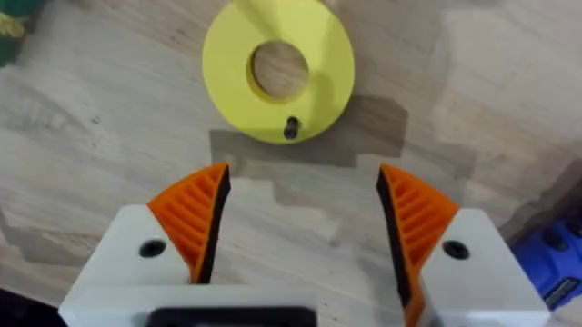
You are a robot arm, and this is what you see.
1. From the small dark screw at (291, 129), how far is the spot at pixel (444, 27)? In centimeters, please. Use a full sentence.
The real-world distance between the small dark screw at (291, 129) and the spot at pixel (444, 27) is approximately 10.6 cm.
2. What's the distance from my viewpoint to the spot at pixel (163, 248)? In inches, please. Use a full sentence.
From where the picture was taken, the spot at pixel (163, 248) is about 5.9 in away.
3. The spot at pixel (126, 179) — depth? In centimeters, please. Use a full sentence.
The spot at pixel (126, 179) is at a depth of 26.1 cm.
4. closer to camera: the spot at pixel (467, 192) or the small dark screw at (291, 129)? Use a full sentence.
Measured from the camera, the closer of the spot at pixel (467, 192) and the small dark screw at (291, 129) is the small dark screw at (291, 129).
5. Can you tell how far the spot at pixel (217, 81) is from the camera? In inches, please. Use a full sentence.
The distance from the camera to the spot at pixel (217, 81) is 7.9 in.
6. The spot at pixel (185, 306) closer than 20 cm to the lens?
Yes
